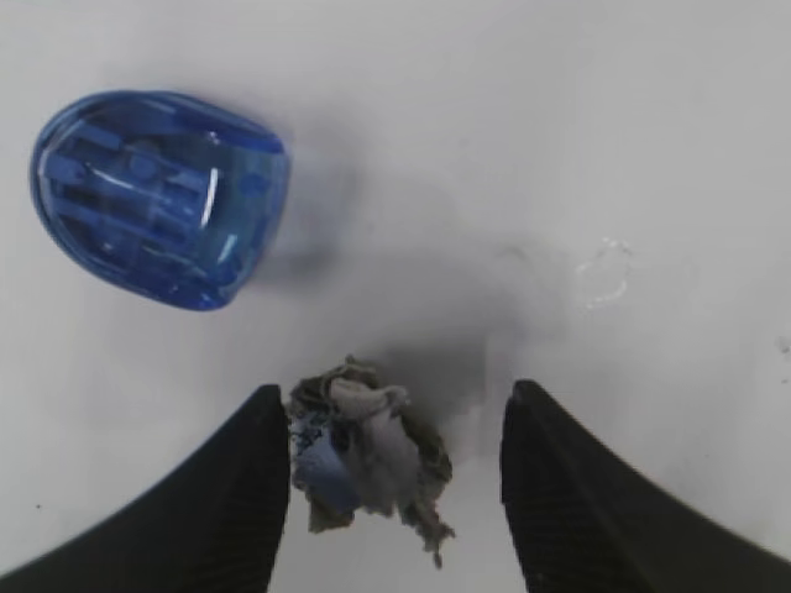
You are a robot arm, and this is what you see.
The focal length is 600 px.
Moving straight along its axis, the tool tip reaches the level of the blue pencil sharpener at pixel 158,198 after 8 mm.
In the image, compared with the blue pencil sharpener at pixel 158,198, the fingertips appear lower.
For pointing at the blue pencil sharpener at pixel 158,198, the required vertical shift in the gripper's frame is up.
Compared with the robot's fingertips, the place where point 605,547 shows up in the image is lower.
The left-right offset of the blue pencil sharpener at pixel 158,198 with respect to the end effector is 42 mm to the left.
